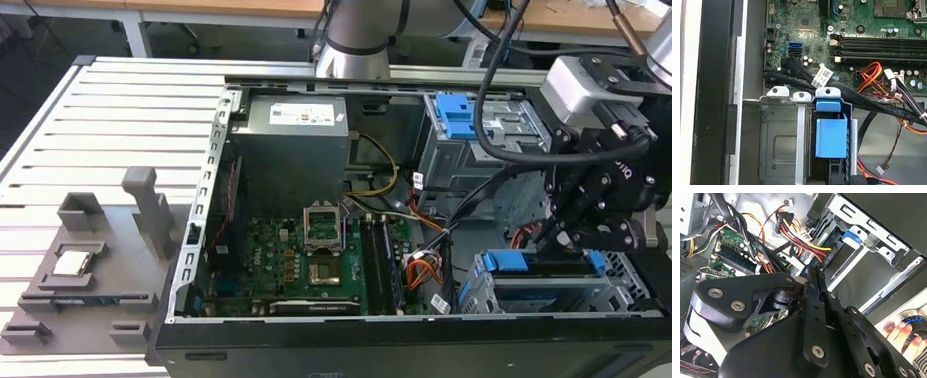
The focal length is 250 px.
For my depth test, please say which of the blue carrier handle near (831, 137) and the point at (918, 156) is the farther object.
point at (918, 156)

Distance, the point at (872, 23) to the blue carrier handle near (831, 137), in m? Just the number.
0.202

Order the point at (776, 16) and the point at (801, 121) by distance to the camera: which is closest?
point at (801, 121)

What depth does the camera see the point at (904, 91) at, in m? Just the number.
0.258

